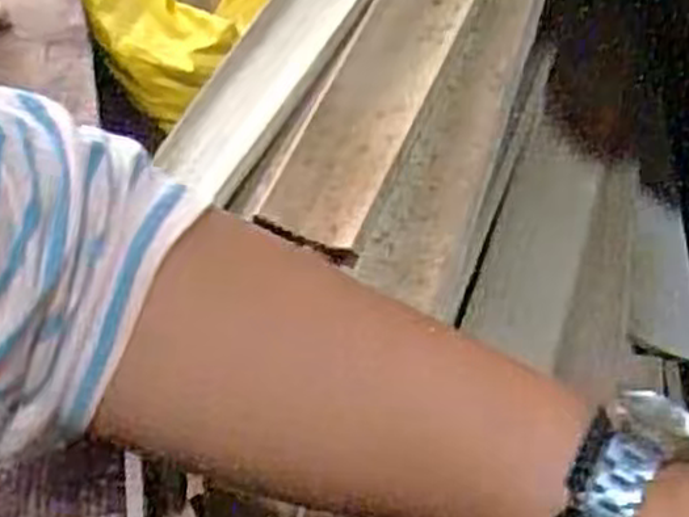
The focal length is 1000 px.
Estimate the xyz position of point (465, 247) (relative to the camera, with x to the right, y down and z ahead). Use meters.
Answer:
(0.070, -0.007, 0.573)

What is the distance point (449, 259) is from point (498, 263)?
148mm

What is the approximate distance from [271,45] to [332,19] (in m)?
0.046

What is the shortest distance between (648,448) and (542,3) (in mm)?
396

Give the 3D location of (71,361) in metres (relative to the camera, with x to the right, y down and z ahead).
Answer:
(-0.088, 0.032, 0.330)

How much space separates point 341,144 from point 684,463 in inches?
13.42

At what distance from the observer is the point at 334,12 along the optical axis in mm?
656

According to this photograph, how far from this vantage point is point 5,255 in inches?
11.35

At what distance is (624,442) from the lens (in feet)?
0.982

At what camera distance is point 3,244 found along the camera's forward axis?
0.946 ft

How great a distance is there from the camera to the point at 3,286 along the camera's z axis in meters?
0.291

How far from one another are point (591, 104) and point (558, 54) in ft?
0.139

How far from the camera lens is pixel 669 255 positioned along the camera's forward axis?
27.05 inches

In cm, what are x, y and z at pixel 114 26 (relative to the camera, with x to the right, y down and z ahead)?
(-24.9, -25.2, 107.2)

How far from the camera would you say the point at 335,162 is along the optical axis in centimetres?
59.0

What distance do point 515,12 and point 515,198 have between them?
141 millimetres

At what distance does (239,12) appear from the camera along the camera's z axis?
38.89 inches

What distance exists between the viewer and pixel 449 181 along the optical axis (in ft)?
1.933
